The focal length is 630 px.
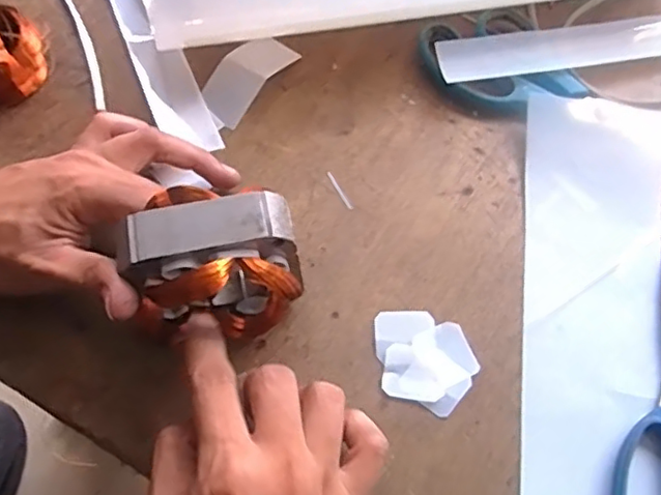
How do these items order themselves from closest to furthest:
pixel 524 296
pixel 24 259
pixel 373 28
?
pixel 24 259
pixel 524 296
pixel 373 28

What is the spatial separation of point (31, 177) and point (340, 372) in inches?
7.21

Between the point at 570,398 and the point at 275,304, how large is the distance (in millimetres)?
164

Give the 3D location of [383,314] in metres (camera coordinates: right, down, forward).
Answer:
(0.030, 0.037, 0.349)

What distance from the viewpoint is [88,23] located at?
1.523ft

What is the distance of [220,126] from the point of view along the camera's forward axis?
16.15 inches

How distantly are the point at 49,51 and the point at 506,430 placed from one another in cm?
37.2

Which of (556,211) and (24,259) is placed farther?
(556,211)

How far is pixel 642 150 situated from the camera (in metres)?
0.39

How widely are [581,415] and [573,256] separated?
0.309 feet

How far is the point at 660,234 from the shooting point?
0.36 meters

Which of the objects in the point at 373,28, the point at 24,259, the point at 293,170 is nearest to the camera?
the point at 24,259

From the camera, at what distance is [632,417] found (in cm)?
31.4

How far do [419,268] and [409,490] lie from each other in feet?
0.40

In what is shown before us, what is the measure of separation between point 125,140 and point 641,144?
31.3cm

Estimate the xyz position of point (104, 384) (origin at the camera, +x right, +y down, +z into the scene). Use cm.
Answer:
(-11.6, 7.1, 33.6)

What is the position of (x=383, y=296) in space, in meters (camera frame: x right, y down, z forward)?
(0.031, 0.028, 0.355)

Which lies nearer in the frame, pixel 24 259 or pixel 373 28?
pixel 24 259

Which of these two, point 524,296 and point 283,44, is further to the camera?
point 283,44

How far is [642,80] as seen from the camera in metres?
0.42

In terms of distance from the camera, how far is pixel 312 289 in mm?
359

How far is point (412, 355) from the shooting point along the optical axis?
0.34 metres

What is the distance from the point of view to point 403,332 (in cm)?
34.2
